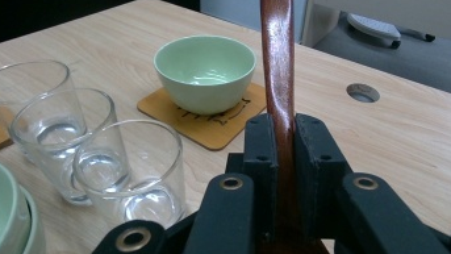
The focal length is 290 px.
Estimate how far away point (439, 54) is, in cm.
186.4
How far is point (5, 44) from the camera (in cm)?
47.2
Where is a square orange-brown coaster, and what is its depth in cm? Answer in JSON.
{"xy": [211, 129], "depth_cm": 34.3}
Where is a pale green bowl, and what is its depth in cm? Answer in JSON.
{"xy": [204, 63], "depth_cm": 39.8}
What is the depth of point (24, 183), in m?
0.276
